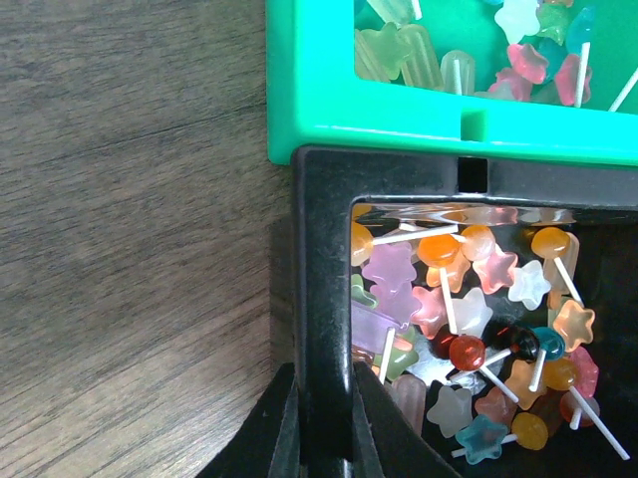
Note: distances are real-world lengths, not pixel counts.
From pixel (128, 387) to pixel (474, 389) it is 0.135 m.
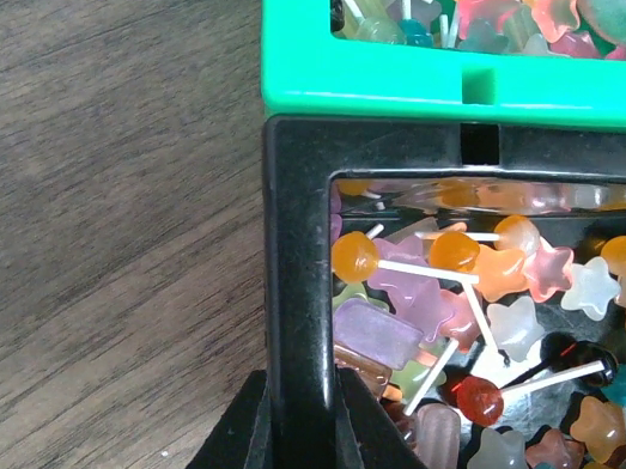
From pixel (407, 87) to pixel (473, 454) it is 0.124 m.
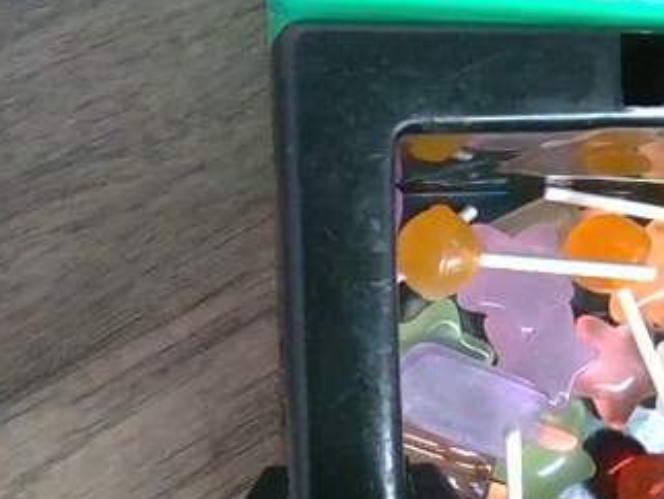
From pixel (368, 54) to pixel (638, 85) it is 0.026 m.
